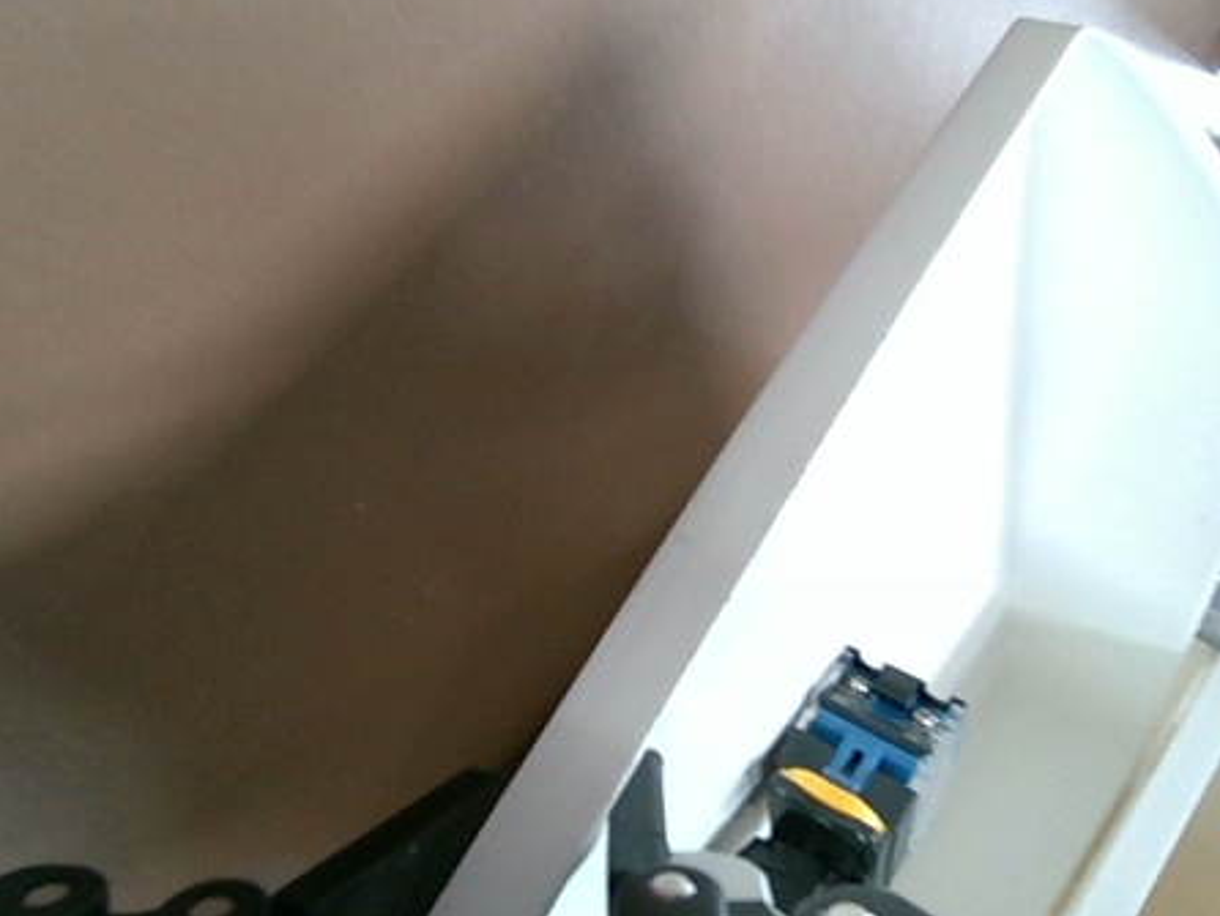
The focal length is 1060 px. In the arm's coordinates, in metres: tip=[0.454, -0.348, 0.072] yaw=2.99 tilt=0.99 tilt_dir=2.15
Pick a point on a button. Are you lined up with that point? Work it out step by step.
Button: pixel (852, 758)
Spot straight below the gripper: (263, 529)
Gap right in the image ≈ 0.074 m
Gap up in the image ≈ -0.068 m
Image right, in the arm's axes = (cos(yaw), sin(yaw)) = (cos(2.99), sin(2.99)) = (-0.989, 0.151)
Image up, in the arm's axes = (-sin(yaw), cos(yaw)) = (-0.151, -0.989)
Move = gap right · image right + gap up · image up = 0.074 · (-0.989, 0.151) + (-0.068) · (-0.151, -0.989) = (-0.063, 0.078) m
New position = tip + move = (0.454, -0.348) + (-0.063, 0.078) = (0.391, -0.270) m
Distance to move = √((-0.063)² + 0.078²) = 0.100 m
Lined up (within 0.02 m)? 0.100 ≥ 0.02, so no
